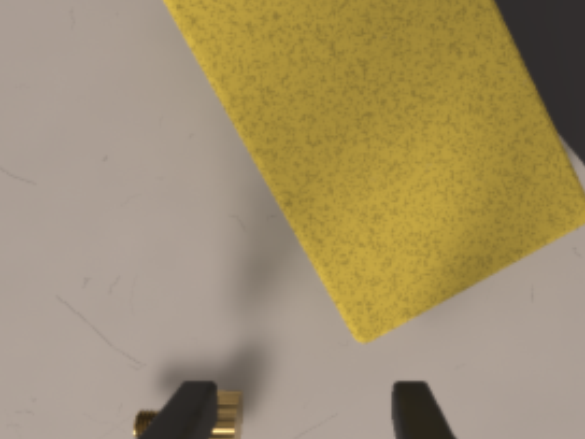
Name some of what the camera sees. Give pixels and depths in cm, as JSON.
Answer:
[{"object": "sponge", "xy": [373, 80], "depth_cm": 11.2}, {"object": "bolt", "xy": [222, 433], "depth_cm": 13.5}]

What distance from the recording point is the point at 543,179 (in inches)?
4.48

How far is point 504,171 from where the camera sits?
0.374 feet

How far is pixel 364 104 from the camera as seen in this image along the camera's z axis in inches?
4.45

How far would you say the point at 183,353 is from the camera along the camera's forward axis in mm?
152

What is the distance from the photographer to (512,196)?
115 millimetres

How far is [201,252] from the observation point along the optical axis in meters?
0.146

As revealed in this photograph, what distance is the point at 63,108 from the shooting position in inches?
5.56

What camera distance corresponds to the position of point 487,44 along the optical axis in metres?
0.109
